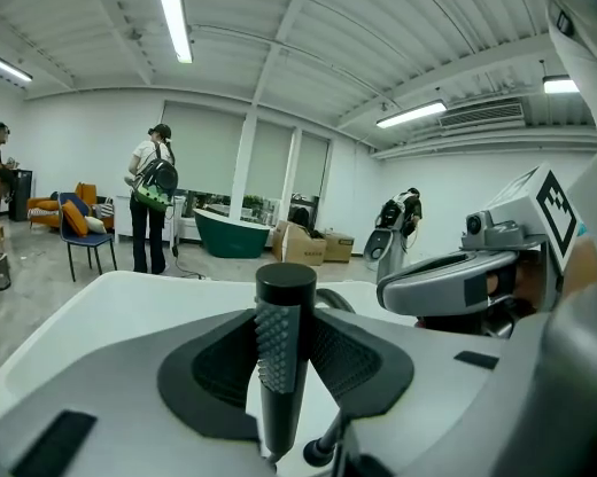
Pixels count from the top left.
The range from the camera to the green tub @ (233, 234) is 226.9cm.
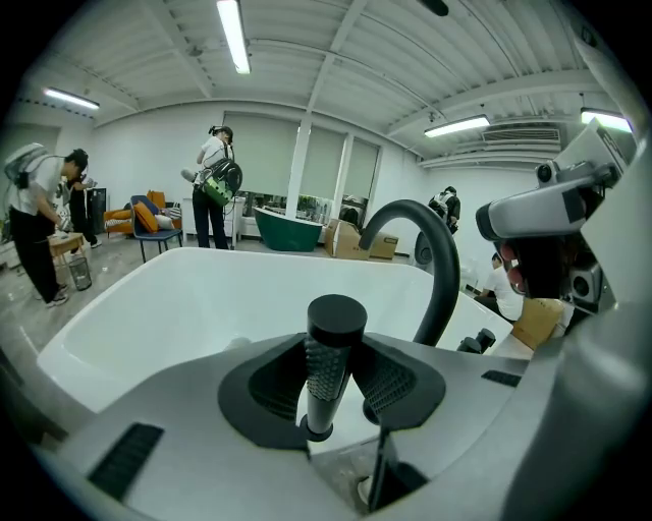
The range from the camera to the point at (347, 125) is 248.5cm.
